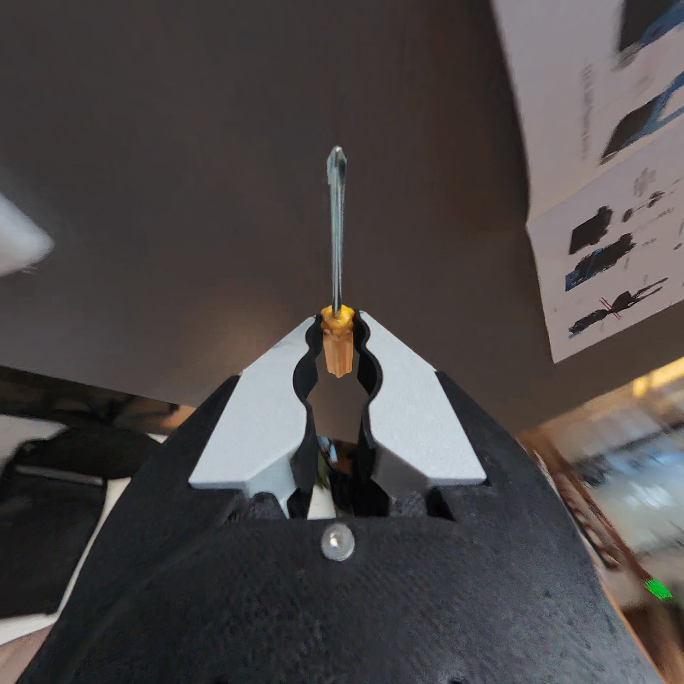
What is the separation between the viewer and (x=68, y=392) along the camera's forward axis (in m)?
1.433

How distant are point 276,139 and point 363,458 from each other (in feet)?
0.380

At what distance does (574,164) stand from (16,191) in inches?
8.85

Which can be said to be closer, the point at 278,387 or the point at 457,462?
the point at 457,462

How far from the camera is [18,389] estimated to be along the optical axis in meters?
1.378

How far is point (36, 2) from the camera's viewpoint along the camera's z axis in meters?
0.075

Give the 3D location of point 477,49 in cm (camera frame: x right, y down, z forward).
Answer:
(4.9, -10.5, 10.3)

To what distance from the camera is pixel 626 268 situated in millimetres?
215

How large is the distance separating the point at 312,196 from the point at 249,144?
0.098 feet

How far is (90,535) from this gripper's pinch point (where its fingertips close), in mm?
2161

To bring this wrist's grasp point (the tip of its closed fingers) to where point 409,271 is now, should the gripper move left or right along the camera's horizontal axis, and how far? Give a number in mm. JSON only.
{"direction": "right", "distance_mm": 41}

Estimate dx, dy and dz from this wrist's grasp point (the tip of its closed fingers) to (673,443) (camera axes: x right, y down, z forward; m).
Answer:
(5.695, 1.760, 4.776)

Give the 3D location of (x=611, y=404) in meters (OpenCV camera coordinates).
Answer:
(4.301, 0.997, 4.574)

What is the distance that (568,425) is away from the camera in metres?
4.898

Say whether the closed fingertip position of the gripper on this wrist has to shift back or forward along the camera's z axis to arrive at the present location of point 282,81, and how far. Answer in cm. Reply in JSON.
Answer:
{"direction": "back", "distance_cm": 5.6}

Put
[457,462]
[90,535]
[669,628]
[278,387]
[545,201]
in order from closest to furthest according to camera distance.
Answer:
1. [457,462]
2. [278,387]
3. [545,201]
4. [90,535]
5. [669,628]

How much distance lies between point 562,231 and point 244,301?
0.189 meters

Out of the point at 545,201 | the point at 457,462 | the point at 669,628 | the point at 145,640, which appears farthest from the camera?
the point at 669,628

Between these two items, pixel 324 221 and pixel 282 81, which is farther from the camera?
pixel 324 221

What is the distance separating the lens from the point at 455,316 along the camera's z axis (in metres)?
0.211

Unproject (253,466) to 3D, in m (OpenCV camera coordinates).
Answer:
(-0.020, 0.029, 0.067)

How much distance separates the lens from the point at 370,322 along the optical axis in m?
0.121

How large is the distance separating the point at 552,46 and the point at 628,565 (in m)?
7.914

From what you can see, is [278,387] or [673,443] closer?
[278,387]

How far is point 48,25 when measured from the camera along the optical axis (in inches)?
3.06

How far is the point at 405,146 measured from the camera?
0.120 meters

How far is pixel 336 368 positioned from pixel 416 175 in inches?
3.91
